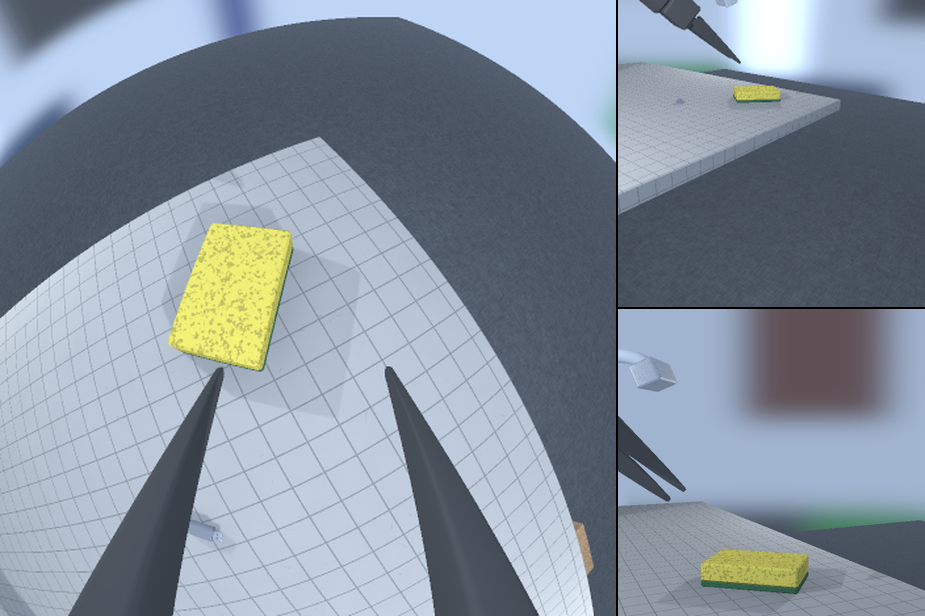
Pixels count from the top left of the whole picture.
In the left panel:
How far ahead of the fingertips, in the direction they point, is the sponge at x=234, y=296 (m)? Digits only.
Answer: 0.105
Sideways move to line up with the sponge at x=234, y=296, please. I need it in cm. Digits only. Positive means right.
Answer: -5.1
